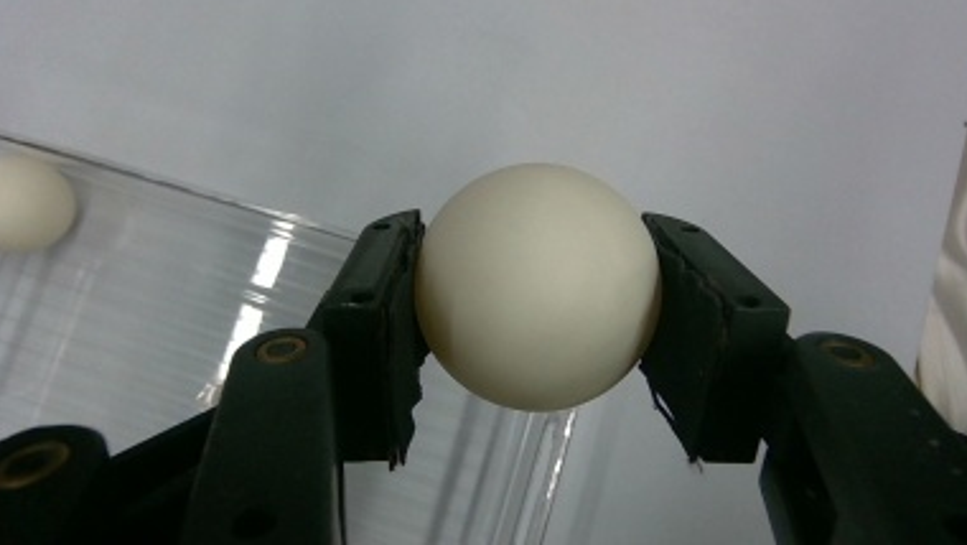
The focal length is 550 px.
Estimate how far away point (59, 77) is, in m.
0.26
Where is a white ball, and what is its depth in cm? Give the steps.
Position in the image: (11, 205)
Endpoints: (11, 156), (11, 250)
Apparent size = 250 - 156 = 94 px
Physical size ≈ 3.7 cm
Distance = focal length · physical size / apparent size = 550 · 3.7 / 94 = 21.6 cm
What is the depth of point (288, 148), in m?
0.25
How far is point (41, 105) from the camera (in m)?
0.25
